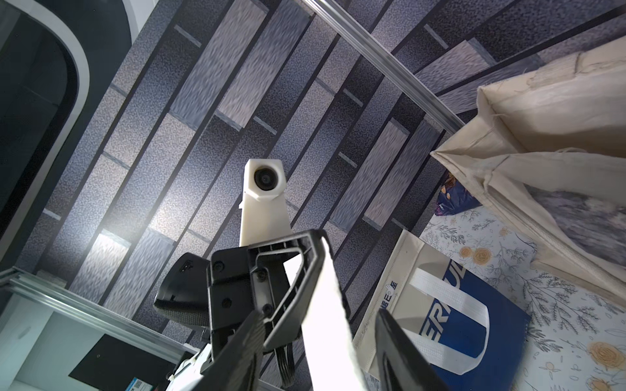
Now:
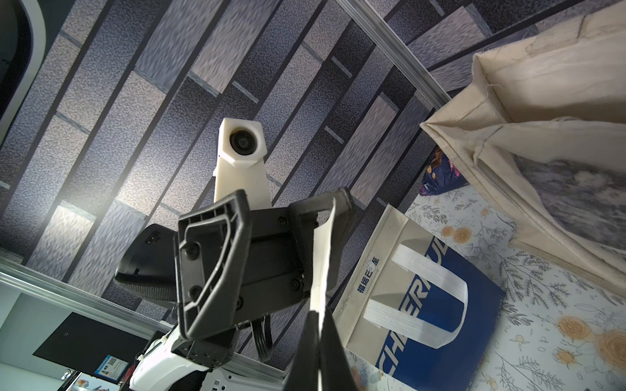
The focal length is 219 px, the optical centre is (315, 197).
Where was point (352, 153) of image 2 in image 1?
[366, 176]
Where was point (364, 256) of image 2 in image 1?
[382, 280]
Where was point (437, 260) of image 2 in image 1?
[456, 284]
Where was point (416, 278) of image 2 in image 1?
[435, 302]
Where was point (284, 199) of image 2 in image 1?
[301, 222]
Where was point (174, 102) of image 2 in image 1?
[203, 137]
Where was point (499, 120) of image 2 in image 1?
[507, 148]
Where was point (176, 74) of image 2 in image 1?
[204, 113]
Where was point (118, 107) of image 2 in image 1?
[154, 145]
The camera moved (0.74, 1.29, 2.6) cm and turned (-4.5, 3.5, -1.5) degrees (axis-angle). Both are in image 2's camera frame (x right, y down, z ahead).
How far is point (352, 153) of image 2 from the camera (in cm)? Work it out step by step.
In image 1: (366, 176)
Lens distortion: small
Corrected for the turn = (366, 176) rotated by (4.5, -3.5, 1.5) degrees = (353, 160)
Parallax in y = 160 − 153 = 7 px, too small to triangulate
Estimated depth ≈ 66.9 cm
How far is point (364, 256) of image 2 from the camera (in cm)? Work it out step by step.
In image 1: (382, 280)
Lens distortion: small
Corrected for the turn = (382, 280) rotated by (4.5, -3.5, 1.5) degrees = (364, 261)
Parallax in y = 261 − 256 = 5 px, too small to triangulate
Estimated depth ≈ 31.5 cm
